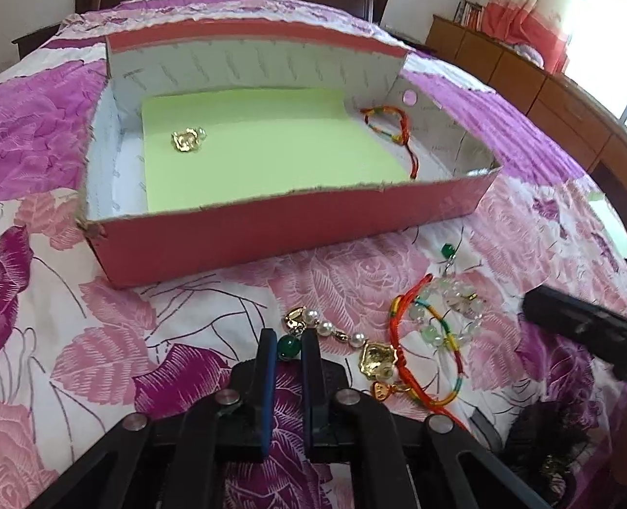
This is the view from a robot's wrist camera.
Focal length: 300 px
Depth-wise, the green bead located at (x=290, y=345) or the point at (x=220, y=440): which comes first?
I'd say the point at (x=220, y=440).
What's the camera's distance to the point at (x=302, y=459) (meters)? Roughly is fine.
Estimated at 0.09 meters.
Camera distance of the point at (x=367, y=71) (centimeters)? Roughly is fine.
About 25 centimeters.
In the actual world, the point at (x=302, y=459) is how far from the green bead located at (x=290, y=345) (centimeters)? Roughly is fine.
I get 5 centimeters.
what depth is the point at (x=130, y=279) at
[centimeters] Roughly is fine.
It's 11 centimeters away.
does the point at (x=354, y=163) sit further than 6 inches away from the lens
yes
